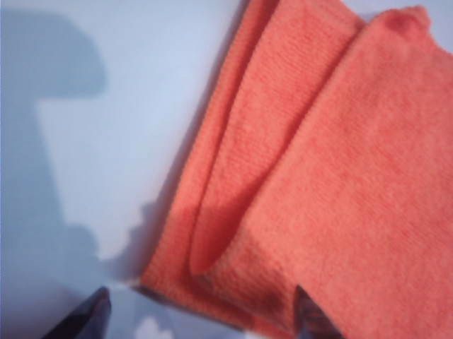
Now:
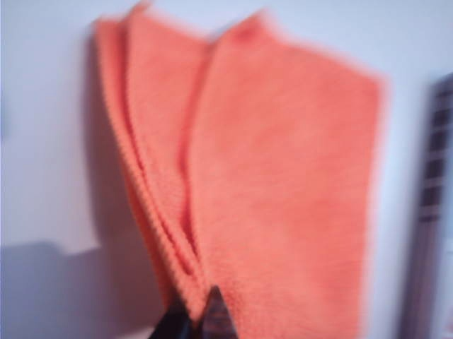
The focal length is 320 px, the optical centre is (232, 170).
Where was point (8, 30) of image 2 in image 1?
out of view
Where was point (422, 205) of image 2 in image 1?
out of view
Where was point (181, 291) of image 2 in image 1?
moved
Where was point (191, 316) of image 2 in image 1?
on the gripper
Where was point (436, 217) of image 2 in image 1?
out of view
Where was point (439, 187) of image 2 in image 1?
out of view
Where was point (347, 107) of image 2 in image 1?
out of view
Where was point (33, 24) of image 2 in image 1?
out of view
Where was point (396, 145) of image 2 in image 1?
out of view
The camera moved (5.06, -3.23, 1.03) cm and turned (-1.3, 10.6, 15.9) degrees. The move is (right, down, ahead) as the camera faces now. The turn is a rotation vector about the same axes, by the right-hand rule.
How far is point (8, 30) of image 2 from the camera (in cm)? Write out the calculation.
In image 1: out of view, so can't triangulate
Depth ≈ 12.9 cm
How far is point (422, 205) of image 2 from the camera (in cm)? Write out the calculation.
In image 1: out of view, so can't triangulate
Depth ≈ 22.9 cm
